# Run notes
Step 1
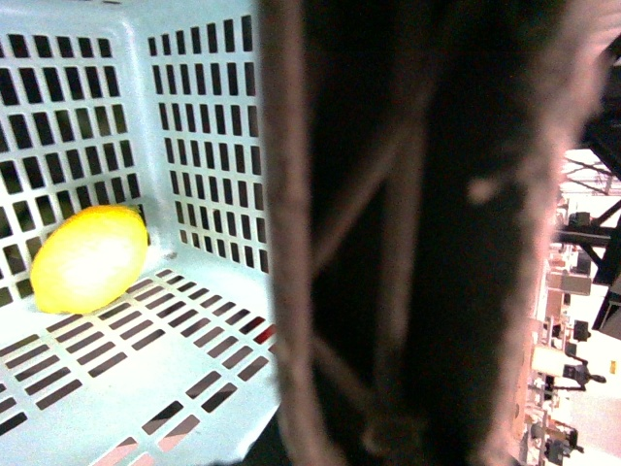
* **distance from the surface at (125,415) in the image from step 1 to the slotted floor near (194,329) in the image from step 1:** 7 cm
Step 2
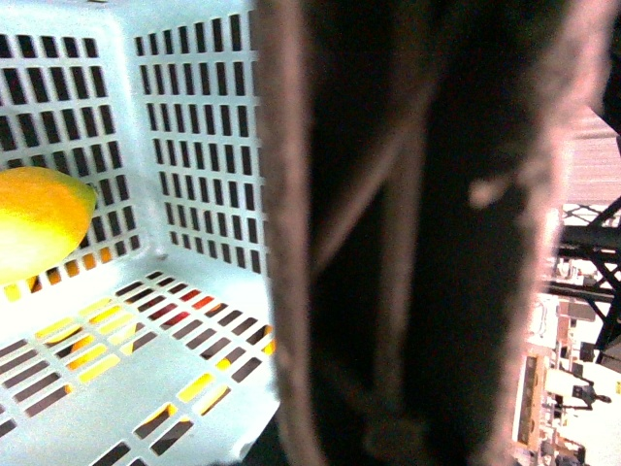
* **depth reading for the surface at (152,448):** 20 cm
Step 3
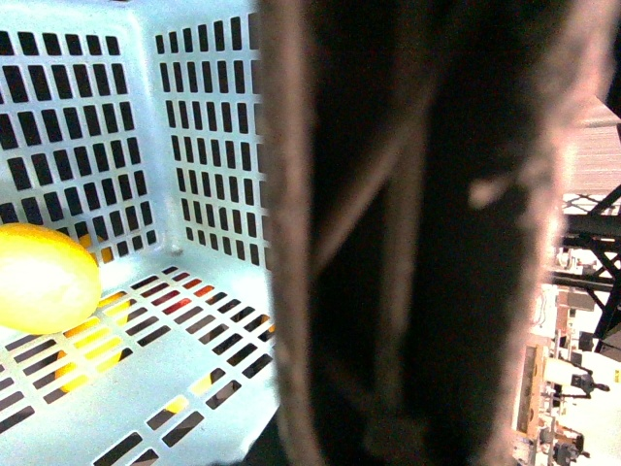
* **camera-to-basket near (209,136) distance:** 29 cm
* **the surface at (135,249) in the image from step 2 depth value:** 34 cm
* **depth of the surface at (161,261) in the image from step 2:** 35 cm
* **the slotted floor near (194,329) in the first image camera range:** 27 cm
